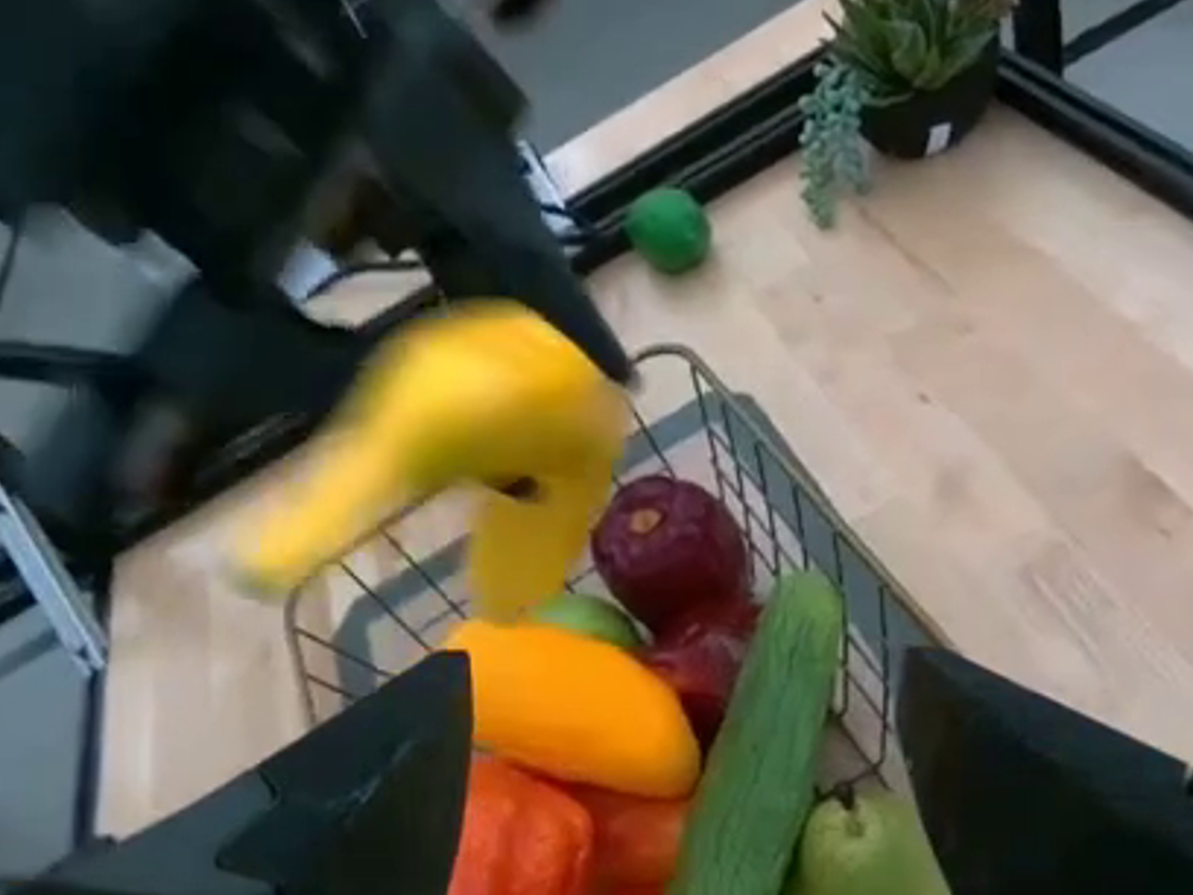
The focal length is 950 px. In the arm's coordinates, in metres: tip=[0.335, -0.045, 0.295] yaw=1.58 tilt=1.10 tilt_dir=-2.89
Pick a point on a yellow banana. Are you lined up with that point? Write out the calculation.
Yellow banana: at (481, 405)
Where the gripper would land if it went straight down: below the image
Error right in the image ≈ -0.042 m
Error up in the image ≈ 0.077 m
Image right, in the arm's axes = (cos(yaw), sin(yaw)) = (cos(1.58), sin(1.58)) = (-0.009, 1.000)
Image up, in the arm's axes = (-sin(yaw), cos(yaw)) = (-1.000, -0.009)
Move = error right × image right + error up × image up = -0.042 × (-0.009, 1.000) + 0.077 × (-1.000, -0.009) = (-0.077, -0.043) m
Target = tip + move = (0.335, -0.045) + (-0.077, -0.043) = (0.258, -0.088) m
Distance to move = √((-0.077)² + (-0.043)²) = 0.088 m
Lined up (within 0.02 m)? 0.088 ≥ 0.02, so no
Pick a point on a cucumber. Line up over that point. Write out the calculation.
Cucumber: at (752, 799)
Where the gripper would land if it went straight down: below the image
Error right in the image ≈ -0.049 m
Error up in the image ≈ 0.074 m
Image right, in the arm's axes = (cos(yaw), sin(yaw)) = (cos(1.58), sin(1.58)) = (-0.009, 1.000)
Image up, in the arm's axes = (-sin(yaw), cos(yaw)) = (-1.000, -0.009)
Move = error right × image right + error up × image up = -0.049 × (-0.009, 1.000) + 0.074 × (-1.000, -0.009) = (-0.074, -0.050) m
Target = tip + move = (0.335, -0.045) + (-0.074, -0.050) = (0.261, -0.095) m
Distance to move = √((-0.074)² + (-0.050)²) = 0.089 m
Lined up before the move (within 0.02 m)? 0.089 ≥ 0.02, so no
